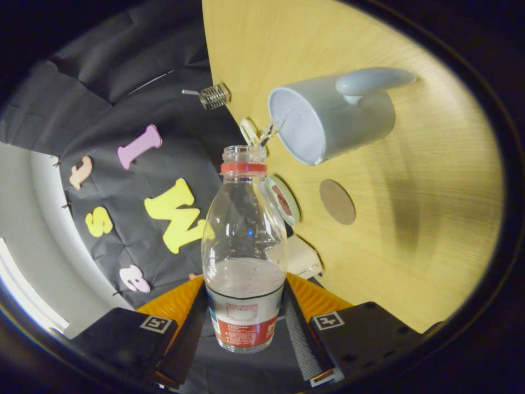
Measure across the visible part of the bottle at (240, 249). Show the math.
Physical span ~ 5.3 cm
Edges: (202, 249), (285, 249)
Span in pixels = 285 - 202 = 83 px
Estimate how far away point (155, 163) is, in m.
0.80
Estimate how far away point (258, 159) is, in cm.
10.9
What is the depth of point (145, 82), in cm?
68.4
